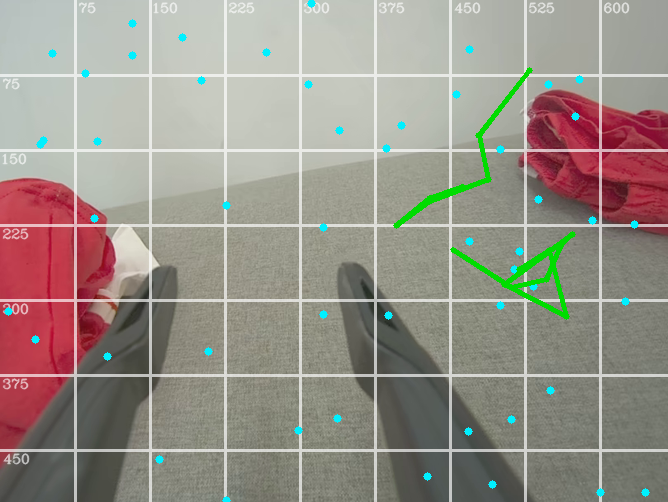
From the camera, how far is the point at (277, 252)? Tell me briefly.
Close to 302 millimeters.
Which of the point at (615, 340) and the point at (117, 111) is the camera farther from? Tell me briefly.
The point at (117, 111) lies farther out.
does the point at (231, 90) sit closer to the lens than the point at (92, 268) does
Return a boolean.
false
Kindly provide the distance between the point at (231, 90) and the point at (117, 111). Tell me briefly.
approx 171 millimeters
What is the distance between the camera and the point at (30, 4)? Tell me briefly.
Roughly 481 millimeters.
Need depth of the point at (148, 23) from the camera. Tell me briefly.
505 millimeters.
